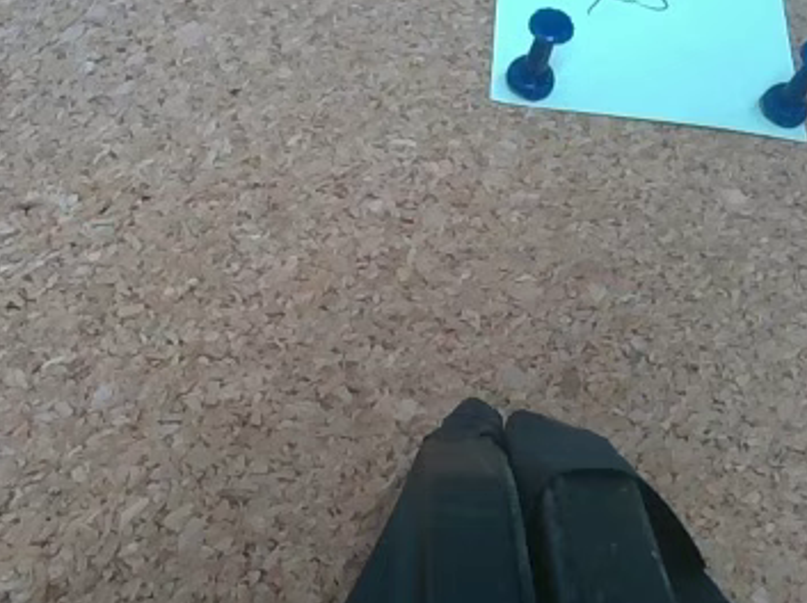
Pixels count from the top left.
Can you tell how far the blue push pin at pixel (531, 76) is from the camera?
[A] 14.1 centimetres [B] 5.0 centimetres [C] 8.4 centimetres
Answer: [A]
